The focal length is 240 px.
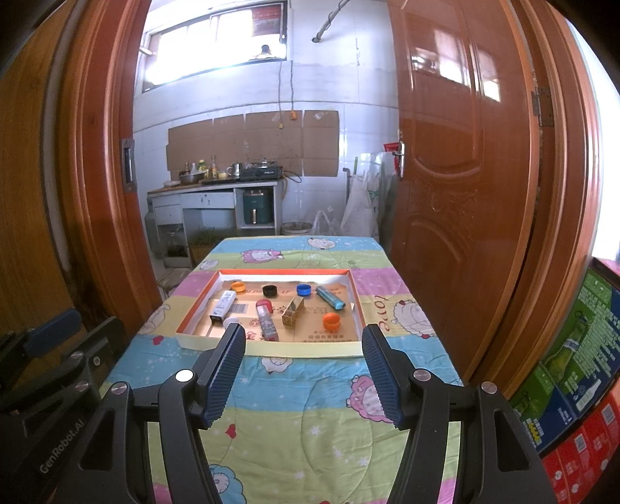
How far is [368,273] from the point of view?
0.575m

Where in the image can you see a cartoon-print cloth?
[302, 407]

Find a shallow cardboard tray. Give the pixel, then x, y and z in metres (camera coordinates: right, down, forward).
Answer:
(310,349), at (0.007, 0.118, 0.323)

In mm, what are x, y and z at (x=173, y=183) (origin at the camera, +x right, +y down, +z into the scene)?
(-1205, -742, 1841)

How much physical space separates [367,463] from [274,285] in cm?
37.6

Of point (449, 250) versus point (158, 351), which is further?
point (449, 250)

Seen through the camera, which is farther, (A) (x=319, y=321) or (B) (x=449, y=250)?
(B) (x=449, y=250)

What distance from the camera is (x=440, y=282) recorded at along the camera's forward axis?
76.3 centimetres

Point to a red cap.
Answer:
(263, 302)

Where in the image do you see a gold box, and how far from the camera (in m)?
(293,310), 0.408 m

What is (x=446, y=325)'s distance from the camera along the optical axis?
0.705 m

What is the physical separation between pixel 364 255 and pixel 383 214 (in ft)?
3.930

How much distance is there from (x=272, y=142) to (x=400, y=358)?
2321mm

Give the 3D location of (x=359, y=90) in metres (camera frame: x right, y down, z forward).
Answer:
(0.508, -1.669, 1.798)

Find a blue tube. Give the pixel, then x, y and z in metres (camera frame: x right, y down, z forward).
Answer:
(329, 297), at (0.045, 0.061, 0.445)

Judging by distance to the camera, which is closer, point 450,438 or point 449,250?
point 450,438

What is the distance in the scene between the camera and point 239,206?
1.864 meters

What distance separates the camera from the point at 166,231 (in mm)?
1977

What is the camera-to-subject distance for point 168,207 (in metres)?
1.816

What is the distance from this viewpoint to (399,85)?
875 mm

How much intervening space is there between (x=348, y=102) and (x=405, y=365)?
2.407 m

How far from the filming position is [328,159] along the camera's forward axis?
2.104 meters

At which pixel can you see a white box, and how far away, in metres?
[224, 304], 0.426 metres
